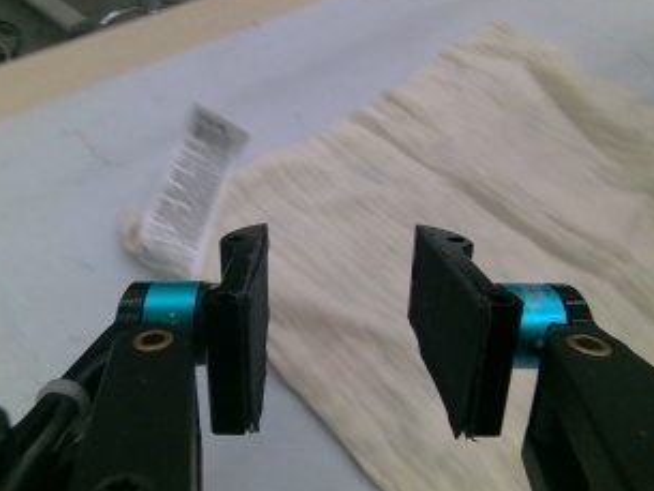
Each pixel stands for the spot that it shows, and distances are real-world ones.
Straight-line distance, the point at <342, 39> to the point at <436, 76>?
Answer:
2.7 inches
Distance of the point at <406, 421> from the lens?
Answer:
7.1 inches
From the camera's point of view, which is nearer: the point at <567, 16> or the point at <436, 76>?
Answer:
the point at <436, 76>
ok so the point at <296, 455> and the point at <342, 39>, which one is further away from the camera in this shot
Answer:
the point at <342, 39>
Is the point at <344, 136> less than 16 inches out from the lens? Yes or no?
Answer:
yes
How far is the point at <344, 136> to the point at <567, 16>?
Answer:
9.1 inches
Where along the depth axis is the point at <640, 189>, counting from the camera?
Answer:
10.5 inches
